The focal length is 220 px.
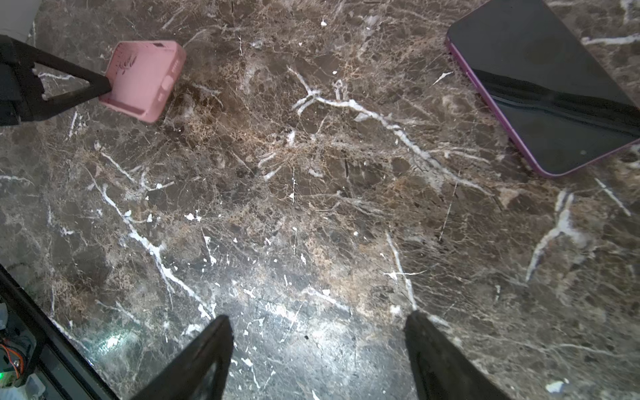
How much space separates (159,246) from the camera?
10.62 inches

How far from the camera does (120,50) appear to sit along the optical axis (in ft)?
0.885

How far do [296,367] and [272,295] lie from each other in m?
0.064

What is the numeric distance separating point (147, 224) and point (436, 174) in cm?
33.1

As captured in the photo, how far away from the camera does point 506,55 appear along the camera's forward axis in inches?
7.23

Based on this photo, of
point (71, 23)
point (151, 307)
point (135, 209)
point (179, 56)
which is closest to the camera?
point (179, 56)

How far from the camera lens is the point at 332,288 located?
207 millimetres

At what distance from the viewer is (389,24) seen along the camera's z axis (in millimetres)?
220

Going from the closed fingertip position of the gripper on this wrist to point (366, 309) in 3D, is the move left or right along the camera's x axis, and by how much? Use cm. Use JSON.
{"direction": "right", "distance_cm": 4.2}

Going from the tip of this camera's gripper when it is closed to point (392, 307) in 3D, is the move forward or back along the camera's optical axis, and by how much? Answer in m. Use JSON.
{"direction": "forward", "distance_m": 0.097}

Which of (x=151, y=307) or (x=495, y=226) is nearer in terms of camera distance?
(x=495, y=226)

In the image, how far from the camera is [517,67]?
0.591 ft

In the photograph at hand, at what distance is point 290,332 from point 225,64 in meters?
0.292

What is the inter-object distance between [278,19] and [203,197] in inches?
8.29

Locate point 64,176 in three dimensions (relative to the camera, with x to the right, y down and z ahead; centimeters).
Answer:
(-38.2, -3.1, 33.4)

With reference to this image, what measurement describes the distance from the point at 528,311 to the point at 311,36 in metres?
0.304

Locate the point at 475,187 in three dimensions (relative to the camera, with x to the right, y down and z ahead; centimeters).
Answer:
(12.8, -0.9, 18.4)

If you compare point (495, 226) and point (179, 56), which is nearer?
point (495, 226)

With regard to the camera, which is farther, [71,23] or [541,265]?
[71,23]

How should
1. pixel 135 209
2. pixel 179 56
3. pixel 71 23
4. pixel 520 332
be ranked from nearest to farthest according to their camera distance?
1. pixel 520 332
2. pixel 179 56
3. pixel 135 209
4. pixel 71 23

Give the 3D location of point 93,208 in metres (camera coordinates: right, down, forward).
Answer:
(-0.313, 0.013, 0.309)

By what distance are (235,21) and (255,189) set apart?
0.200 meters

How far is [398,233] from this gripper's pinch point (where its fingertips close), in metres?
0.126

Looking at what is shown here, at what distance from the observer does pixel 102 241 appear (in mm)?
297

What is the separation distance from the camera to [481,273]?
176 millimetres

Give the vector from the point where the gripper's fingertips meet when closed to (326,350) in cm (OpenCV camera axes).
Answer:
(0.7, 7.8, 10.8)

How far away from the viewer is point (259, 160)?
24.4cm
